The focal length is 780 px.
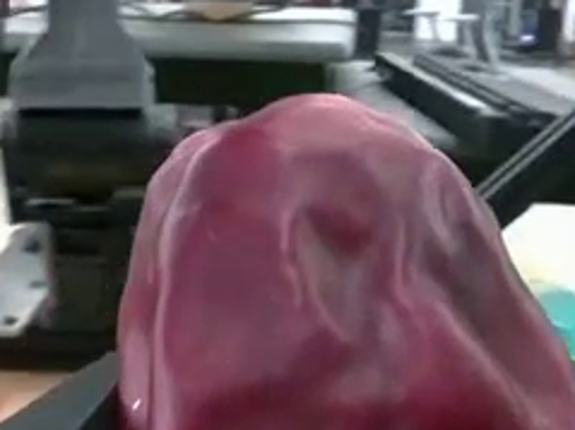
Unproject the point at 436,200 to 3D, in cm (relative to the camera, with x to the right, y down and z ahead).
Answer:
(1.7, -0.2, 9.0)

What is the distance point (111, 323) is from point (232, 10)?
62.3cm

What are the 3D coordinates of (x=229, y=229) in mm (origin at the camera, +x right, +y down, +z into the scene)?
(-6, 2, 82)

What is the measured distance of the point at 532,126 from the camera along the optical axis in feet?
2.318

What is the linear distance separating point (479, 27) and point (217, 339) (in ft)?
13.274

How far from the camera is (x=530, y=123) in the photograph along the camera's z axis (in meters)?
0.709

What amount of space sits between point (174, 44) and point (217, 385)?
73.2cm

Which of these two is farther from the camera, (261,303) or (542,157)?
(542,157)

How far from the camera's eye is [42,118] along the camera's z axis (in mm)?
378

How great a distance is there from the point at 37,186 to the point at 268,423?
0.340 metres

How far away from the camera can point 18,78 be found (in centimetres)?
37.7

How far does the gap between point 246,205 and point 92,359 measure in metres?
0.367

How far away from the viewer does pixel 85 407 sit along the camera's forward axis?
83mm

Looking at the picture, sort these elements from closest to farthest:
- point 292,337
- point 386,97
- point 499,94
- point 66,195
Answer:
point 292,337 → point 66,195 → point 499,94 → point 386,97

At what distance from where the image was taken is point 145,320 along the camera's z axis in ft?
0.281

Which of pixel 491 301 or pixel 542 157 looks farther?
pixel 542 157

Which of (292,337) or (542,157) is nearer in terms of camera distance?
(292,337)

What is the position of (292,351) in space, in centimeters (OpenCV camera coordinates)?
(0.0, 1.3, 7.6)

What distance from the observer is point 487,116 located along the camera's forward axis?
0.710 m

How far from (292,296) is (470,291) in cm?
2.1

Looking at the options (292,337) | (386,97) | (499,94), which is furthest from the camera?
(386,97)

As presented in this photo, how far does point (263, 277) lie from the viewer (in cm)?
7.9

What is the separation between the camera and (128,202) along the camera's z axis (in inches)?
15.66
